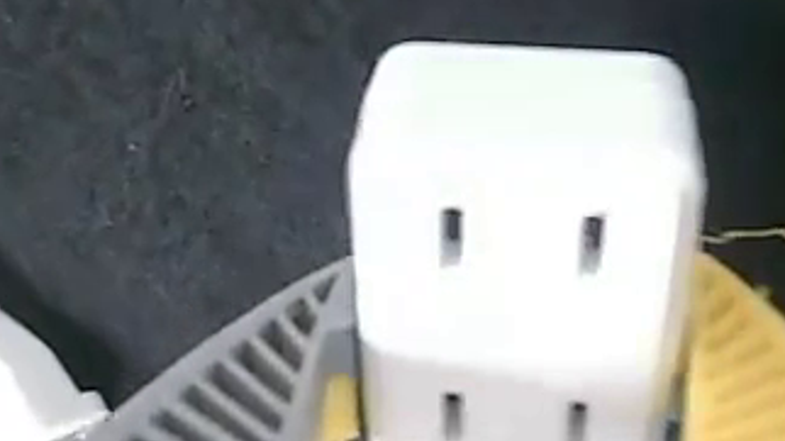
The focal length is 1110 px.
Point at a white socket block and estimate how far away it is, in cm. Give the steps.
Location: (527, 181)
Edges: (356, 283), (687, 299)
Apparent size = √((687 - 356)² + (299 - 283)²) = 331 px
Actual size ≈ 3.1 cm
Depth = focal length × actual size / apparent size = 1110 × 3.1 / 331 = 10.4 cm
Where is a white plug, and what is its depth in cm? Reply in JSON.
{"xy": [13, 408], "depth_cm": 15.1}
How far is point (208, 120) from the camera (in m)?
0.148
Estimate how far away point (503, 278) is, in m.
0.104
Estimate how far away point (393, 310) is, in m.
0.108
